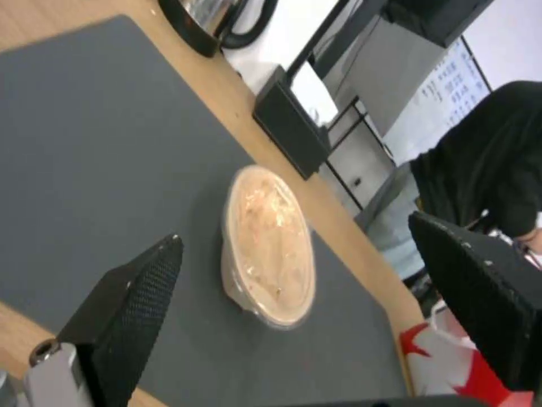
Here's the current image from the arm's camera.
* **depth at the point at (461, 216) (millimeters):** 1164
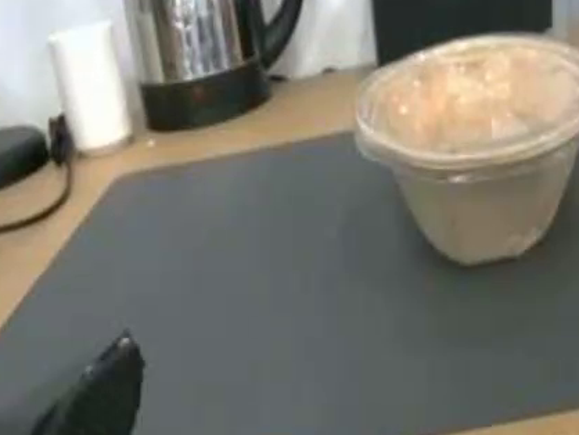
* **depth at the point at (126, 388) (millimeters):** 114
